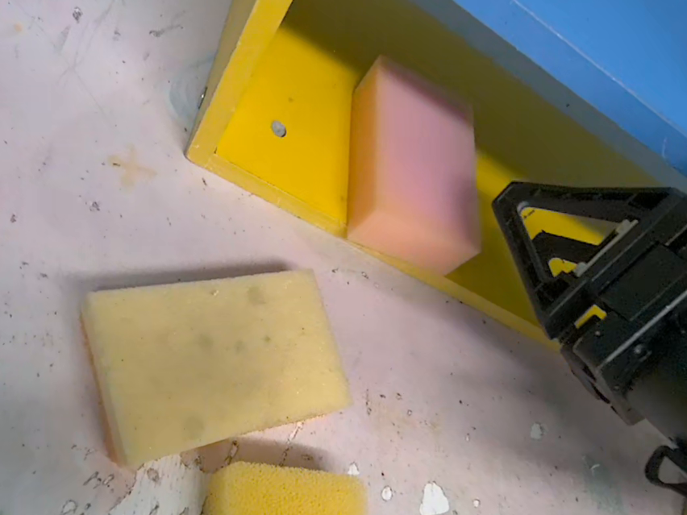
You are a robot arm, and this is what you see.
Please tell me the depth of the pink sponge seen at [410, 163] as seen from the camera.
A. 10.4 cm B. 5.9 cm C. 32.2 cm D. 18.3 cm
C.
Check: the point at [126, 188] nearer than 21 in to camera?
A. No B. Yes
B.
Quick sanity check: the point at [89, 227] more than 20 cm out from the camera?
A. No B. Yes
B.
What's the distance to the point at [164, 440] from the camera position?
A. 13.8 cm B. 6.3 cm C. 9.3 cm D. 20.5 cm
D.
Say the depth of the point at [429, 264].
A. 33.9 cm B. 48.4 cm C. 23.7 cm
A.
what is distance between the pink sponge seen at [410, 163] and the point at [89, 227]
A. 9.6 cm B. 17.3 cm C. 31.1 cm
B.
